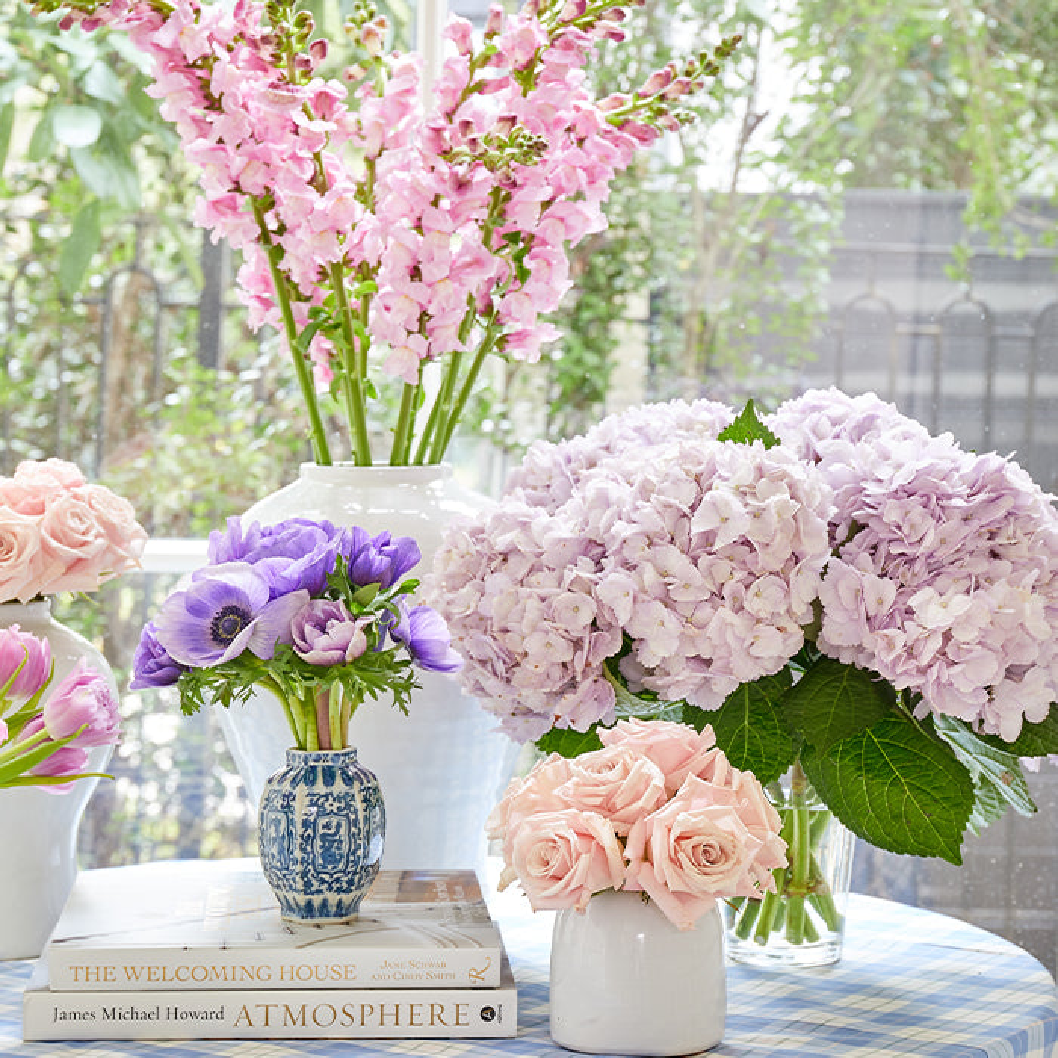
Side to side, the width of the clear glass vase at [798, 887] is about 0.3 ft.
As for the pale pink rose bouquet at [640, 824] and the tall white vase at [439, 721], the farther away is the tall white vase.
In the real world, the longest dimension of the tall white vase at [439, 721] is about 1.0 ft.
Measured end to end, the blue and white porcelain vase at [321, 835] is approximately 0.4 ft.
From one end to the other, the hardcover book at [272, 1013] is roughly 1.0 ft.
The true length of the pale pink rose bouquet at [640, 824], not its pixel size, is 0.6 ft.
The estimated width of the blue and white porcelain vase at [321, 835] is 0.3 ft.
